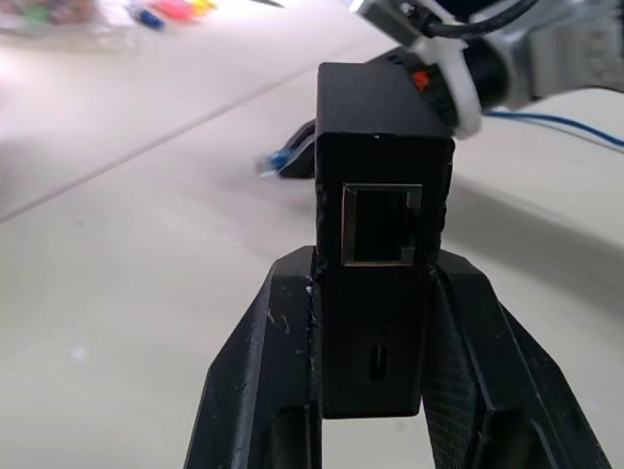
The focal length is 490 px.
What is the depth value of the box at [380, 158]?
0.075 m
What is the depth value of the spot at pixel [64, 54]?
0.379 m
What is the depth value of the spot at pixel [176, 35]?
0.452 m
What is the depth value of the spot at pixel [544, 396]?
0.061 m
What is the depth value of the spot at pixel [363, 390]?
0.088 m
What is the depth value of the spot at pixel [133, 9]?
0.454 m
